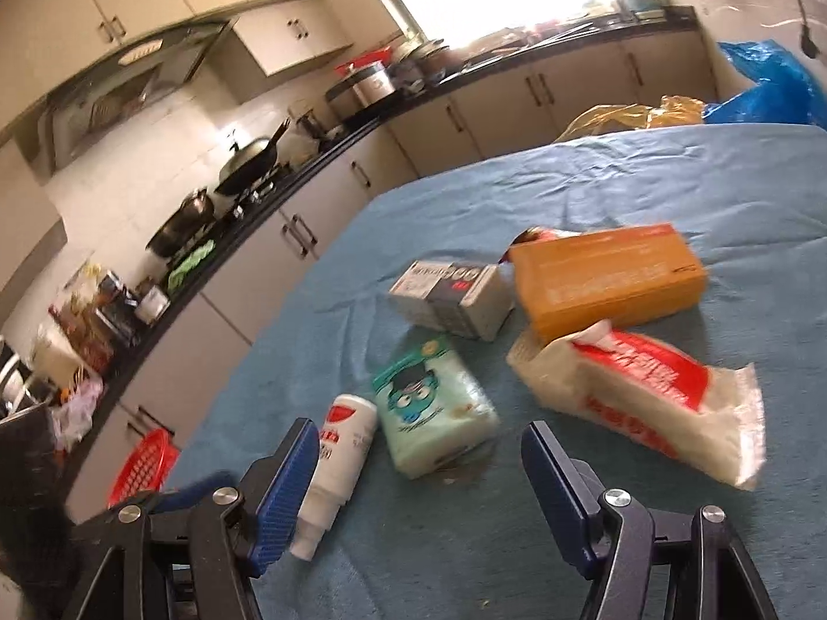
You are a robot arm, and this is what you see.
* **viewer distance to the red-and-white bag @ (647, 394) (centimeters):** 11
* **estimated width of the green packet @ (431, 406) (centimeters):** 6
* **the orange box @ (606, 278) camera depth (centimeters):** 16
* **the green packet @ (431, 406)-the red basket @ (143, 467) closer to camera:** green packet
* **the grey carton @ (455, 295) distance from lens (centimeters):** 21
